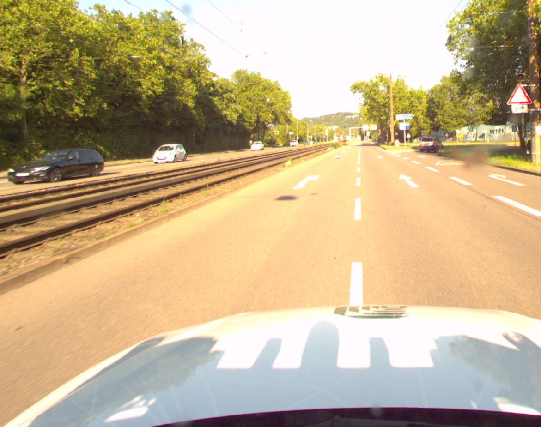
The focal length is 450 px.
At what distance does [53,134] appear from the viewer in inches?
1625

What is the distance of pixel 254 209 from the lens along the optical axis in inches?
405

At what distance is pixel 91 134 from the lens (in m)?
46.0

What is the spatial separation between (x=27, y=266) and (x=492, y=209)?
312 inches

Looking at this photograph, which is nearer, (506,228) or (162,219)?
(506,228)

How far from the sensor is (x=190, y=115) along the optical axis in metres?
66.4

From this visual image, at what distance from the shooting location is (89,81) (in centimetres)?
4048

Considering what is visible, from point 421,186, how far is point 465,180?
2.61 meters

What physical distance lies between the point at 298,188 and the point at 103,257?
814 cm

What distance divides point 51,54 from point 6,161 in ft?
27.9

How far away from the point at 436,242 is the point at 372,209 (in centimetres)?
318

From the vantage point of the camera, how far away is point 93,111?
42.0m

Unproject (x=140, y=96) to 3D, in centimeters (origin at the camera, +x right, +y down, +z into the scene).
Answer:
(-1320, -1242, 4985)

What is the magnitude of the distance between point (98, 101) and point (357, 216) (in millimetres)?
39279

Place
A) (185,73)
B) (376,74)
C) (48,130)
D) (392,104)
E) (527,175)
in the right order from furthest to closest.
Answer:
(376,74)
(392,104)
(185,73)
(48,130)
(527,175)

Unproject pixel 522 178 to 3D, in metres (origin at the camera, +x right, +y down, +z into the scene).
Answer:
(9.00, -1.11, 14.57)

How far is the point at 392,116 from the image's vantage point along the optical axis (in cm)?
6796

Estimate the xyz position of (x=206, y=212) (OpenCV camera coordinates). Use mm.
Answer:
(-1235, -72, 10129)

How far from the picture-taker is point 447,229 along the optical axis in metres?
7.11

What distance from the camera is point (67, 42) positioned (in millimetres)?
36981

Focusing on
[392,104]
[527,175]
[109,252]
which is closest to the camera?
[109,252]

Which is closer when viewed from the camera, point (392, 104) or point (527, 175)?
point (527, 175)
